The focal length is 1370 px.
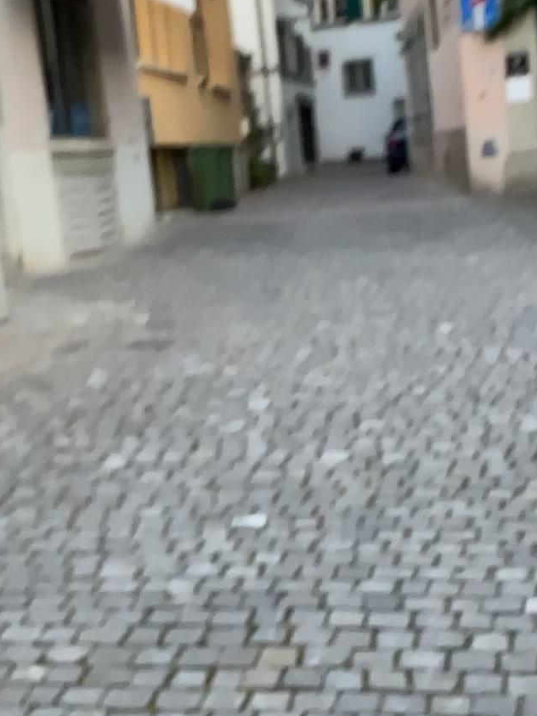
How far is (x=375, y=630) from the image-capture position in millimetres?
3247

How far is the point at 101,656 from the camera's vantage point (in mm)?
3210

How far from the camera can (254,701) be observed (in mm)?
2930

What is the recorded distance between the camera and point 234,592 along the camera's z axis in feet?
11.6

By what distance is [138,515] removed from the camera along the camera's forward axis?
422cm

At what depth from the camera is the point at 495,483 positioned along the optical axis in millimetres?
4317
